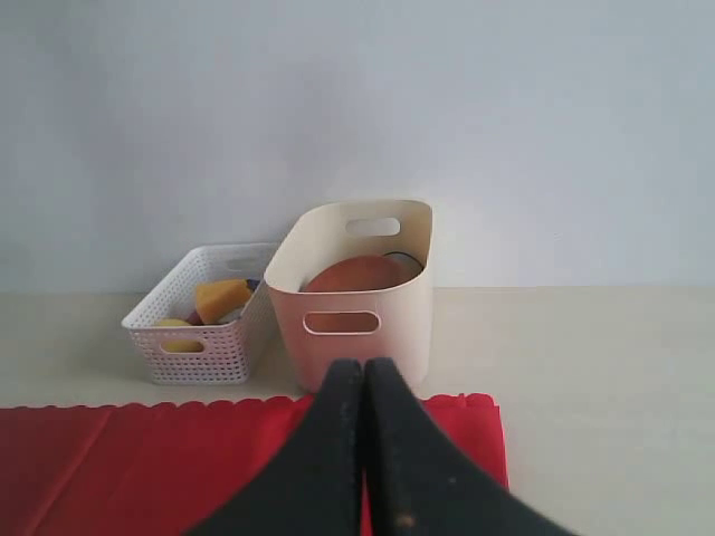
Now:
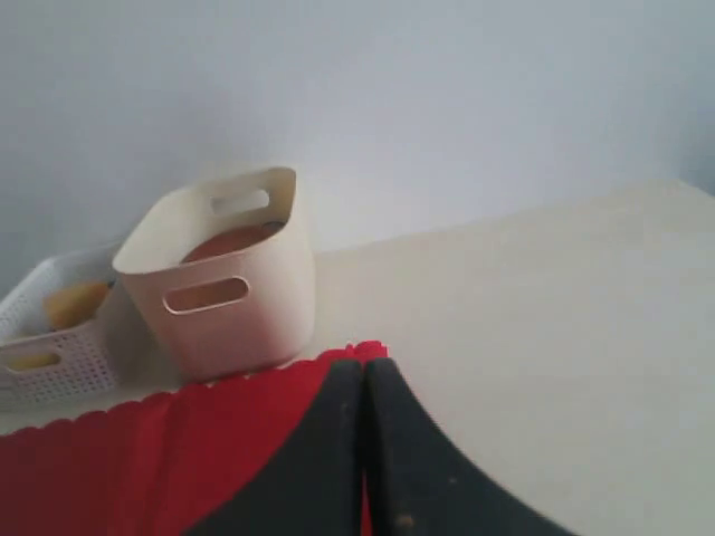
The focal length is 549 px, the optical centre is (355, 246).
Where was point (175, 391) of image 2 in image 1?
[296, 399]
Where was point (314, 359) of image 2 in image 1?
[427, 399]
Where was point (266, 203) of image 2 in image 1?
[396, 232]
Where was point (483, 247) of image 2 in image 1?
[609, 314]
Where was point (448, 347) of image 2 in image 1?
[561, 418]
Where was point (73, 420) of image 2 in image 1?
[206, 405]
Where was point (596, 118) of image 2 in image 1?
out of view
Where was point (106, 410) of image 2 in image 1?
[235, 402]
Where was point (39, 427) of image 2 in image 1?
[178, 405]
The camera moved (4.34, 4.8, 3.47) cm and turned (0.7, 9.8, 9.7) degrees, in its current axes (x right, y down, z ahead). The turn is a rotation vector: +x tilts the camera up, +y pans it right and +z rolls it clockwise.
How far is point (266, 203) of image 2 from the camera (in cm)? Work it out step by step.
In image 1: (396, 232)
Lens distortion: small
Without the rotation = (396, 232) rotated by (-0.7, -9.8, -9.7) degrees = (300, 240)
Parallax in y = 240 - 203 = 37 px
Pixels from centre = 240 - 246 = -6 px
Depth = (focal length * move down - pixels from centre * move ahead) / parallax = (549 * 4.8 - (-6) * 3.47) / 37 = (2635.2 - (-20.82)) / 37 = 2656.02 / 37 = 71.8 cm
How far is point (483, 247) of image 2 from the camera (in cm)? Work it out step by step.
In image 1: (609, 314)
Lens distortion: small
Without the rotation = (609, 314) rotated by (-0.7, -9.8, -9.7) degrees = (511, 283)
Parallax in y = 283 - 247 = 36 px
Pixels from centre = 283 - 246 = 37 px
Depth = (focal length * move down - pixels from centre * move ahead) / parallax = (549 * 4.8 - 37 * 3.47) / 36 = (2635.2 - 128.39) / 36 = 2506.81 / 36 = 69.6 cm
